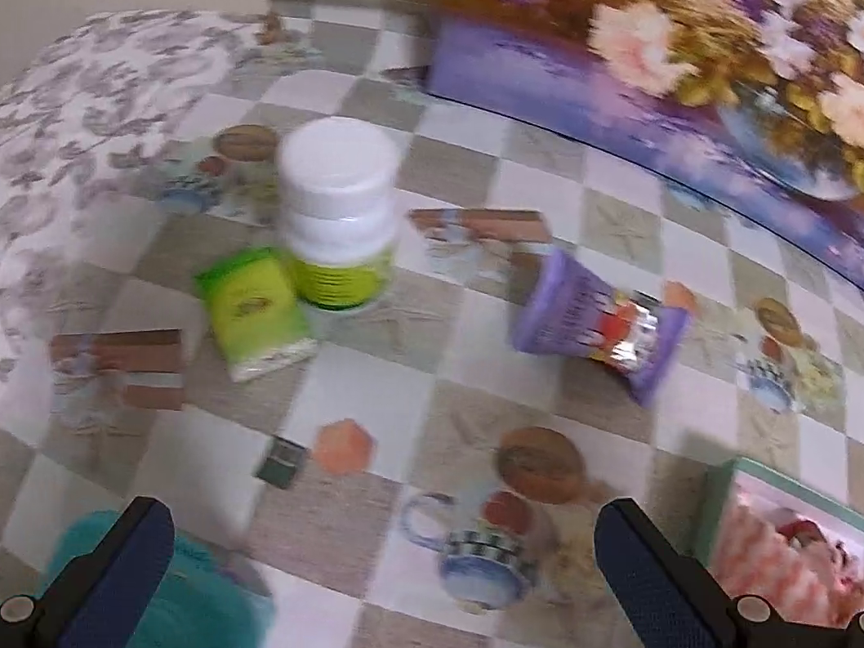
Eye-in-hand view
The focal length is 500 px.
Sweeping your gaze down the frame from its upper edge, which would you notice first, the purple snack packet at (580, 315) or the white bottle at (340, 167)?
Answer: the white bottle
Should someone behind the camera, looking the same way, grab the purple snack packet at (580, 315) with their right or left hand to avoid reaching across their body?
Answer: right
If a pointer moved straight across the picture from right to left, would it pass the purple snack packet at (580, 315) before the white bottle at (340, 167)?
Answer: yes
